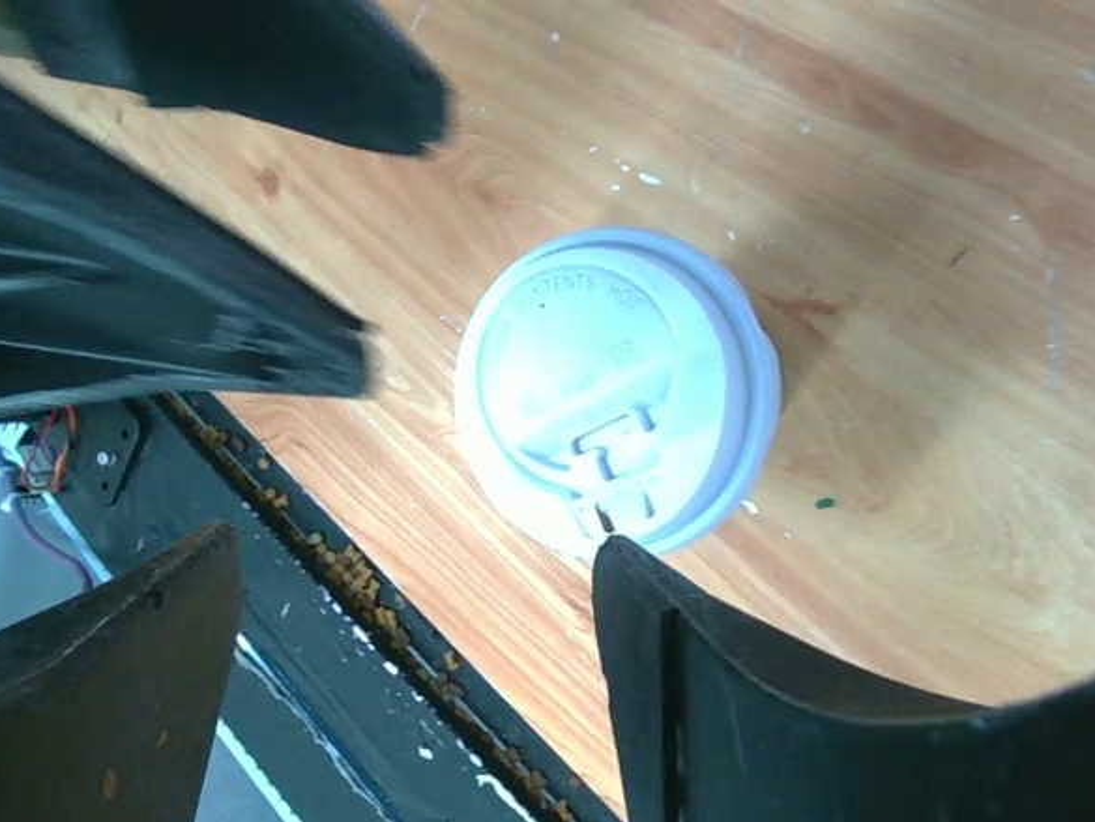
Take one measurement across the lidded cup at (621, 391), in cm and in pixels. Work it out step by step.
True size: about 8.7 cm
Edges: (456, 408), (780, 376)
Apparent size = sqrt((780 - 456)^2 + (408 - 376)^2) = 326 px
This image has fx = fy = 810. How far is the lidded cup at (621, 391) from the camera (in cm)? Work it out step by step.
Depth = focal length * true size / apparent size = 810 * 8.7 / 326 = 21.6 cm
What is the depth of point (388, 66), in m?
0.127
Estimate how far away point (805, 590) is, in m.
0.281
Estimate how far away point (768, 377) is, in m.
0.193
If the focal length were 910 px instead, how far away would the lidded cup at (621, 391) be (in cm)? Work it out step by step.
Depth = focal length * true size / apparent size = 910 * 8.7 / 326 = 24.3 cm
